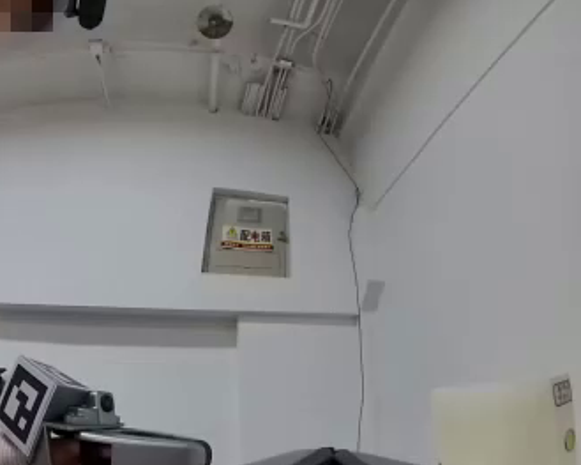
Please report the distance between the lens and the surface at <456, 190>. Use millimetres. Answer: It's roughly 1015 mm from the lens.
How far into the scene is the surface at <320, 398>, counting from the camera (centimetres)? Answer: The camera is 110.8 cm from the surface at <320, 398>.
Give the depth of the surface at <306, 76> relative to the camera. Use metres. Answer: Approximately 2.005 m.
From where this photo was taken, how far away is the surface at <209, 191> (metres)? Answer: About 1.674 m.
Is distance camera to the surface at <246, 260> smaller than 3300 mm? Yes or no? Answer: yes
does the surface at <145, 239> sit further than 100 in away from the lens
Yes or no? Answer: no
